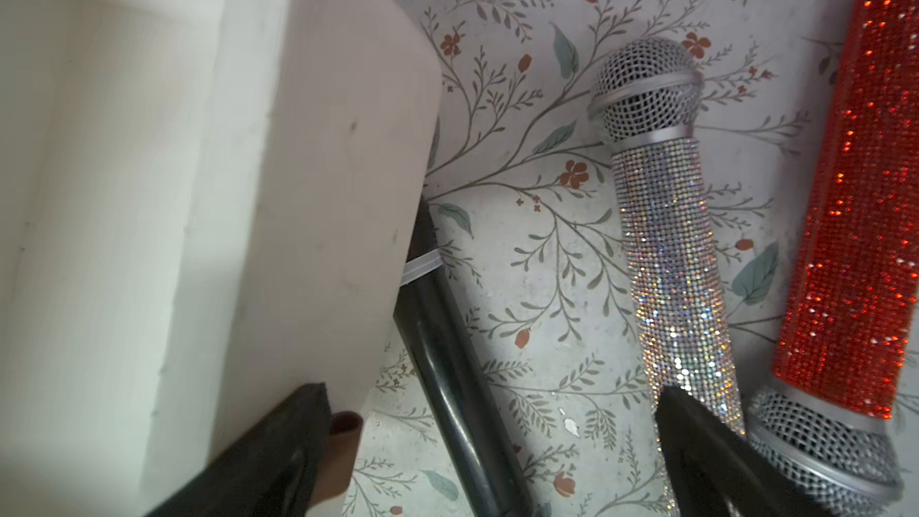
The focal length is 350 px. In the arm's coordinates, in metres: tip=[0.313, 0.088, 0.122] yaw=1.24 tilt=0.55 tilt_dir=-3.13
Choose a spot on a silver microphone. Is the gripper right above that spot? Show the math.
Silver microphone: at (665, 229)
Going straight down, the gripper lands at: (531, 314)
Gap right in the image ≈ 0.064 m
Gap up in the image ≈ 0.047 m
Image right, in the arm's axes = (cos(yaw), sin(yaw)) = (cos(1.24), sin(1.24)) = (0.325, 0.946)
Image up, in the arm's axes = (-sin(yaw), cos(yaw)) = (-0.946, 0.325)
Move = gap right × image right + gap up × image up = 0.064 × (0.325, 0.946) + 0.047 × (-0.946, 0.325) = (-0.024, 0.076) m
Goal = tip + move = (0.313, 0.088) + (-0.024, 0.076) = (0.289, 0.164) m
Length of the move = √((-0.024)² + 0.076²) = 0.080 m
Lined up (within 0.02 m)? 0.080 ≥ 0.02, so no
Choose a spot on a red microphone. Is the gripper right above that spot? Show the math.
Red microphone: at (879, 176)
Going straight down, the gripper lands at: (531, 314)
Gap right in the image ≈ 0.153 m
Gap up in the image ≈ 0.069 m
Image right, in the arm's axes = (cos(yaw), sin(yaw)) = (cos(1.24), sin(1.24)) = (0.325, 0.946)
Image up, in the arm's axes = (-sin(yaw), cos(yaw)) = (-0.946, 0.325)
Move = gap right × image right + gap up × image up = 0.153 × (0.325, 0.946) + 0.069 × (-0.946, 0.325) = (-0.016, 0.167) m
Goal = tip + move = (0.313, 0.088) + (-0.016, 0.167) = (0.297, 0.255) m
Length of the move = √((-0.016)² + 0.167²) = 0.168 m
Lined up (within 0.02 m)? 0.168 ≥ 0.02, so no
